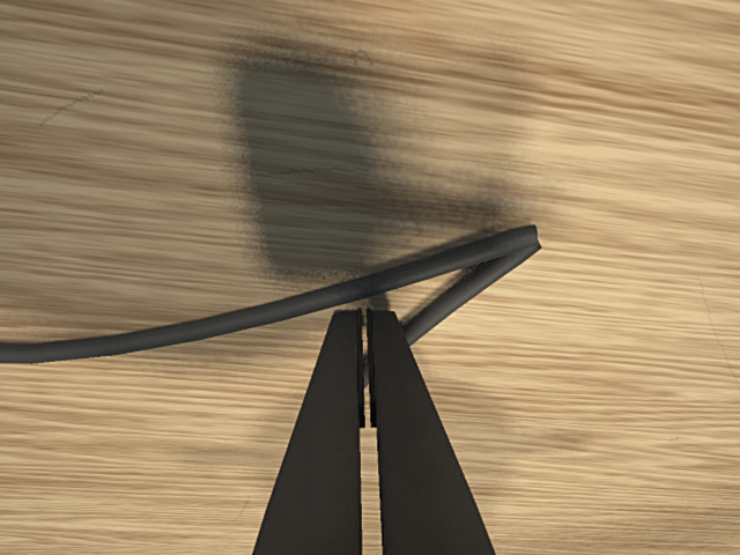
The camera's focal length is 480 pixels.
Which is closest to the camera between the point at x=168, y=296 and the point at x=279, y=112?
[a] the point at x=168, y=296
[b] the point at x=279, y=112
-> [b] the point at x=279, y=112
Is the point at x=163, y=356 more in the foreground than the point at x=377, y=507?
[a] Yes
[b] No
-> [a] Yes
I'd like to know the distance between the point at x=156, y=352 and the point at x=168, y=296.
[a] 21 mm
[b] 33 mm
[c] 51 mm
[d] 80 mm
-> [a] 21 mm
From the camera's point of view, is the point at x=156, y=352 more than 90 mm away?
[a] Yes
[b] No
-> [a] Yes
